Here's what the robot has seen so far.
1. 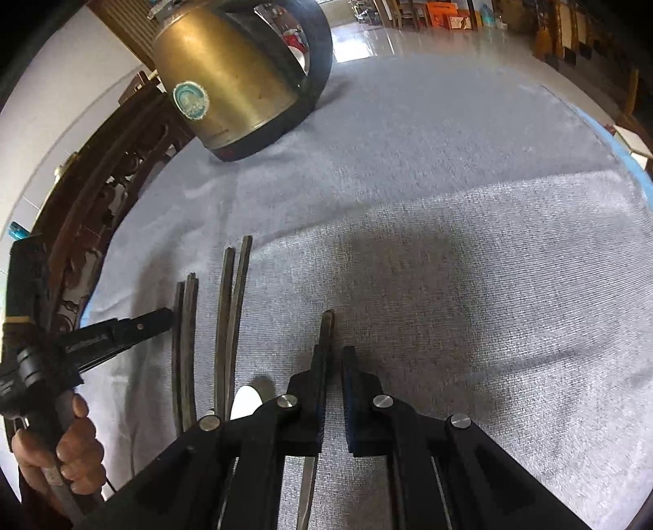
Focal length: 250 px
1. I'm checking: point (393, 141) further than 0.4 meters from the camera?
No.
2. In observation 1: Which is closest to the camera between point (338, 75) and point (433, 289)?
Point (433, 289).
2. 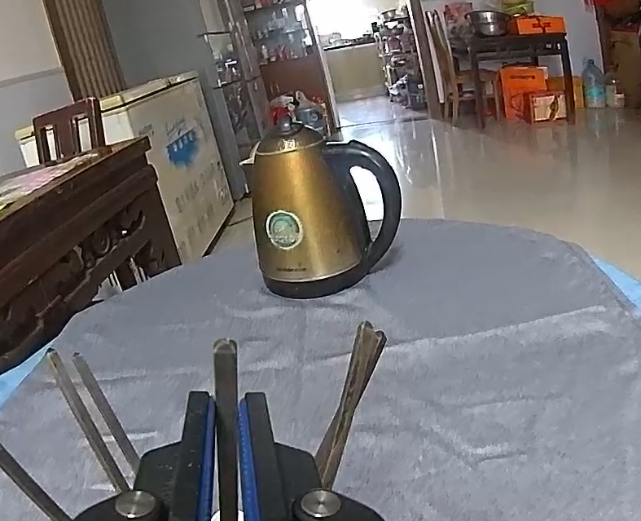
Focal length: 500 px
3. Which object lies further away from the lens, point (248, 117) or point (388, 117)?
Point (388, 117).
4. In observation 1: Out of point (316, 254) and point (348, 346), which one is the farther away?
Point (316, 254).
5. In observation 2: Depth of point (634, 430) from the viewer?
About 0.356 meters.
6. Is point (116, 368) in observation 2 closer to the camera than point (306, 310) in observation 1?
No.
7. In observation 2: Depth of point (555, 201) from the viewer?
About 2.346 meters.
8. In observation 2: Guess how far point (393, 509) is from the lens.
About 0.347 meters.
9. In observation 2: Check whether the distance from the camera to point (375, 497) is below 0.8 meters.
Yes.
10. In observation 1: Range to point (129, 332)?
About 0.138 meters.
